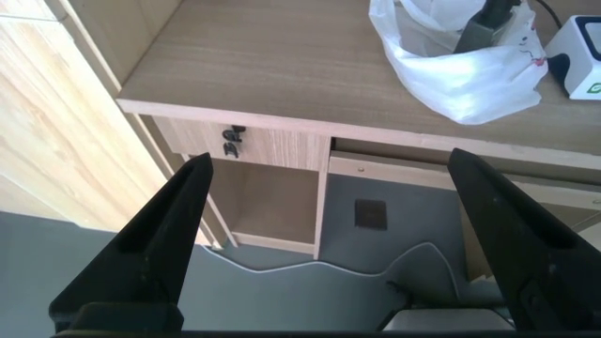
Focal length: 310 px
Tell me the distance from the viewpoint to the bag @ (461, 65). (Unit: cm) 35.2 cm
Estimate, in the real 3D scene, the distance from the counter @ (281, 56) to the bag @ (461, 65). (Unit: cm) 26.3 cm
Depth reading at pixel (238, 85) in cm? 45.2 cm
